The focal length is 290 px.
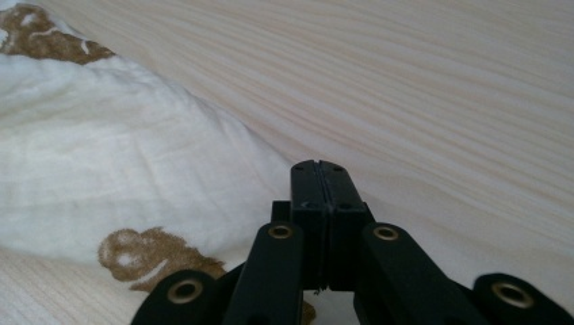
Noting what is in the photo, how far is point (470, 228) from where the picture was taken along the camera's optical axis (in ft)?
0.419

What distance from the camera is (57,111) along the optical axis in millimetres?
100

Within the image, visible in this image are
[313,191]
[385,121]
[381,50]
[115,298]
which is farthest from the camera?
[381,50]

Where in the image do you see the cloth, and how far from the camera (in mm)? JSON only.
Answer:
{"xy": [102, 168], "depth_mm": 95}

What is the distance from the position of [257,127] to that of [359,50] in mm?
84

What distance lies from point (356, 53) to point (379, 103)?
40 millimetres

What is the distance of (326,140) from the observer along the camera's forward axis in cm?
14.7

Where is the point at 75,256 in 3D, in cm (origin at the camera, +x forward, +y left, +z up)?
(10.5, 7.6, -3.4)

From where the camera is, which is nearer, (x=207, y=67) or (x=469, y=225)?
(x=469, y=225)

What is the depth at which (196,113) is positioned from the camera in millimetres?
112

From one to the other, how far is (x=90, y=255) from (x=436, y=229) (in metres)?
0.137

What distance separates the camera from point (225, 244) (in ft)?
0.295

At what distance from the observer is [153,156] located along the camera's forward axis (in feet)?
0.334

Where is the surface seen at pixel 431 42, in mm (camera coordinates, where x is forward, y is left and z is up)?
(186, -92, 77)

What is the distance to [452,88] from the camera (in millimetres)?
167

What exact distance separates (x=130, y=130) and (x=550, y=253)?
175mm

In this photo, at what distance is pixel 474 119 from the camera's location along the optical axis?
0.515ft

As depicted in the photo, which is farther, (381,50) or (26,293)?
(381,50)
